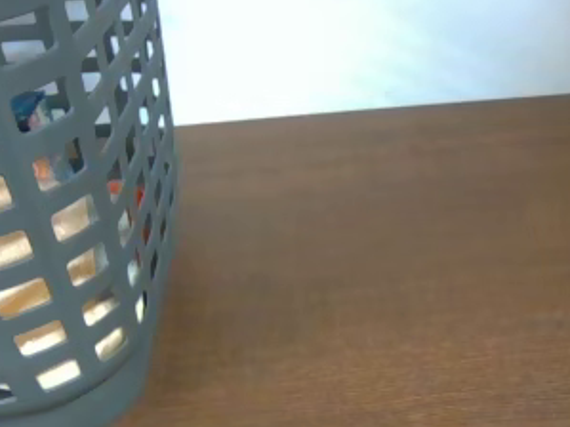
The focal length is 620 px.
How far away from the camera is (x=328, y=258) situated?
1.374 ft

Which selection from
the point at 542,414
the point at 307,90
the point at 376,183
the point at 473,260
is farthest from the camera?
the point at 307,90

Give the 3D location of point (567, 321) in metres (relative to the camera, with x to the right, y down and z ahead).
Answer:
(0.164, 0.062, 0.336)

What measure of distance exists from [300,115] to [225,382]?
354 mm

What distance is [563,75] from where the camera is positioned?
23.79 inches

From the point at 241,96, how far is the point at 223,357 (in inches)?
13.00

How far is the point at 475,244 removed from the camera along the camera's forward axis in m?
0.41

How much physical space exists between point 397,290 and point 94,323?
0.591 feet

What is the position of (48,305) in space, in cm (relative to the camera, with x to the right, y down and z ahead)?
(-9.3, 3.8, 26.8)

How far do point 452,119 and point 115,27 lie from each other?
369 millimetres

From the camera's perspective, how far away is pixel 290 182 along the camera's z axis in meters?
0.52

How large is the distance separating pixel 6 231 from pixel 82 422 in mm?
117

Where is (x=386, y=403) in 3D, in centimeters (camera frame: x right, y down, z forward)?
(5.1, 9.6, 30.6)

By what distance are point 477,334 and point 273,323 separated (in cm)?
12.0

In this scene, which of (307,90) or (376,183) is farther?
(307,90)

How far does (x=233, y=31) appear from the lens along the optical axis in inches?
23.16

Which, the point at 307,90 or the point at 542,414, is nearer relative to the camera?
the point at 542,414

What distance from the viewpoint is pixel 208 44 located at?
59.5cm

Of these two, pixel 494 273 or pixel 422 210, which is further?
pixel 422 210

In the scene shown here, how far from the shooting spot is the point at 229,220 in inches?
18.79

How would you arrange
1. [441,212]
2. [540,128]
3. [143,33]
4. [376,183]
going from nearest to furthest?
1. [143,33]
2. [441,212]
3. [376,183]
4. [540,128]

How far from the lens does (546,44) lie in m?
0.59

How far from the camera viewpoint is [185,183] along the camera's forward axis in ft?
1.75
